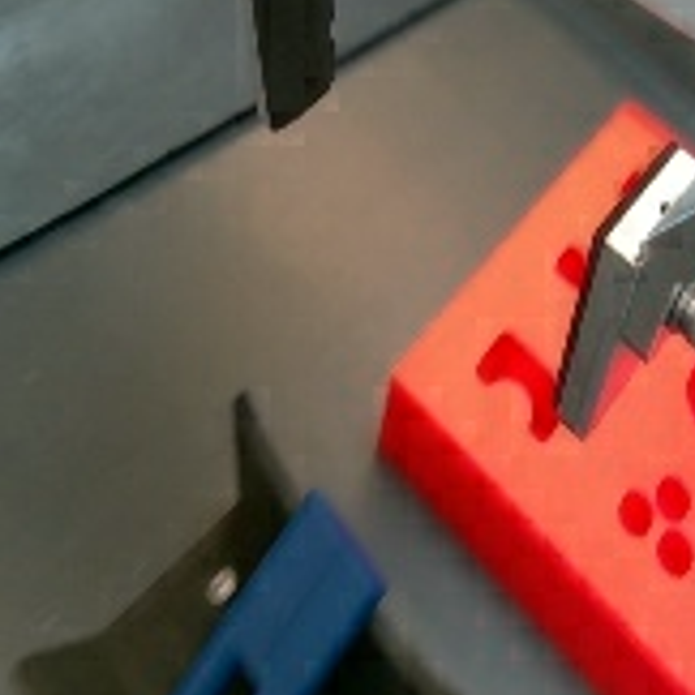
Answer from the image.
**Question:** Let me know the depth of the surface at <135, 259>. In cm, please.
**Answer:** Its depth is about 38.2 cm.

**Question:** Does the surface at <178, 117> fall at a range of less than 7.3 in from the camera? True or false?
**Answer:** false

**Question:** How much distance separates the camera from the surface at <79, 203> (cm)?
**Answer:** Close to 38.6 cm.

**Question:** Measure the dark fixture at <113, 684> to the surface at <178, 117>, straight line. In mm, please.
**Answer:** 249 mm or so.

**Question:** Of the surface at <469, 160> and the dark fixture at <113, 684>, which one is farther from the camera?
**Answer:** The surface at <469, 160> is the farther one.

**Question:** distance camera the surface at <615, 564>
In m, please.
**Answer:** Estimated at 0.272 m.

